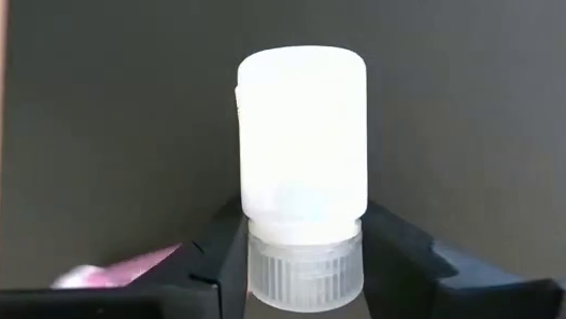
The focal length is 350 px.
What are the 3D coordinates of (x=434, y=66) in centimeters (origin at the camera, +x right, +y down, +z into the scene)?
(5.5, -3.4, 12.8)

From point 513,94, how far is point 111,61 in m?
0.15

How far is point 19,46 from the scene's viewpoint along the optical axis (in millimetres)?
131

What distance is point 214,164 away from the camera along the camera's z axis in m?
0.13

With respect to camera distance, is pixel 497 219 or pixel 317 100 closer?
pixel 317 100

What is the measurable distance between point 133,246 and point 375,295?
0.300 feet

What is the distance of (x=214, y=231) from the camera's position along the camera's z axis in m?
0.08

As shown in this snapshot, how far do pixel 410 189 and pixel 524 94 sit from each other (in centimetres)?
5.4

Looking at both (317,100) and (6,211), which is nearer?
(317,100)

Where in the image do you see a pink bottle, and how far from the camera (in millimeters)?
[117,271], 124 millimeters

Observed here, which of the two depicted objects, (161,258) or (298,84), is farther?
(161,258)

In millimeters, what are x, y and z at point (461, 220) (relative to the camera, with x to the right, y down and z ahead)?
(65, 22, 129)

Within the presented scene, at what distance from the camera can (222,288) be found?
6.3 cm

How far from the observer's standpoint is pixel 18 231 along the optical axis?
13.2 centimetres

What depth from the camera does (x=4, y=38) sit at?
0.13m

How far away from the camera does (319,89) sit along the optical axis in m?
0.09

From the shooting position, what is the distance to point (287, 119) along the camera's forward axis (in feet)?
0.28

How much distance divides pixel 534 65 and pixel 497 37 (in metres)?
0.02

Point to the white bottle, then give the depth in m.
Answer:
[301,137], 0.085 m
